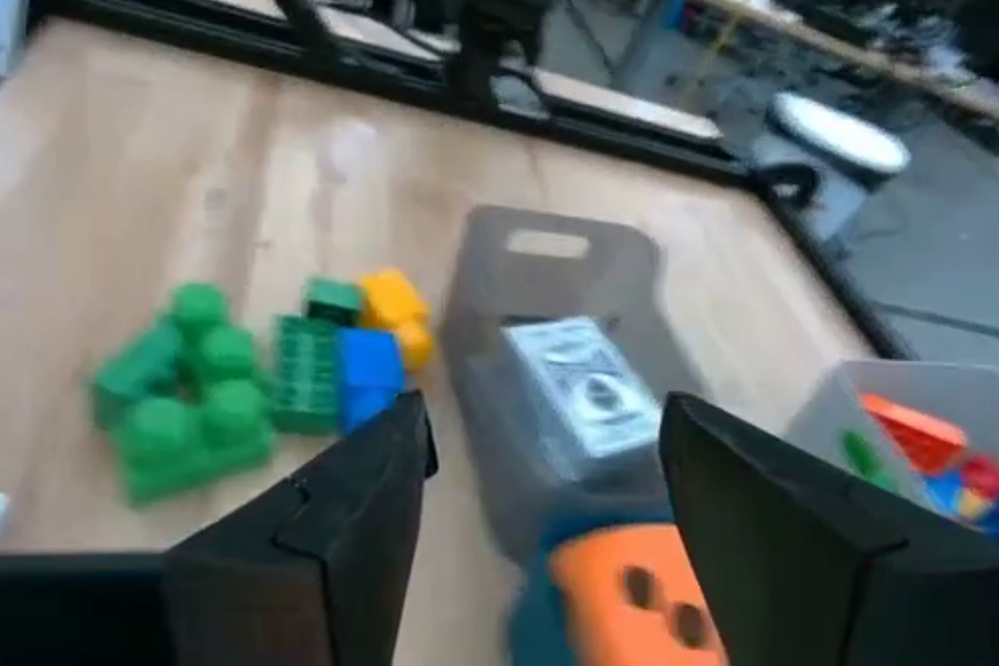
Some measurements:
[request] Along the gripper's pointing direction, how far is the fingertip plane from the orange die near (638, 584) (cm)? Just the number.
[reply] 9.0
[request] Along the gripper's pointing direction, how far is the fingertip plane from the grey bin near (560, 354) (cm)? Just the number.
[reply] 24.6
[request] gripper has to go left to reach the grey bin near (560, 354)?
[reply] No
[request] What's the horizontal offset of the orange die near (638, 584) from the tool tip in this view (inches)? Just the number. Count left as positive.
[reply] -1.9
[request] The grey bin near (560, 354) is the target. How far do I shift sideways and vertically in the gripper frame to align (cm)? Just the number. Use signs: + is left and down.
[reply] [-3.6, 10.1]
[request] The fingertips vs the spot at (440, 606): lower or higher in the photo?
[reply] Higher
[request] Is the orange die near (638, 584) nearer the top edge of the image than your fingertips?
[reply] No
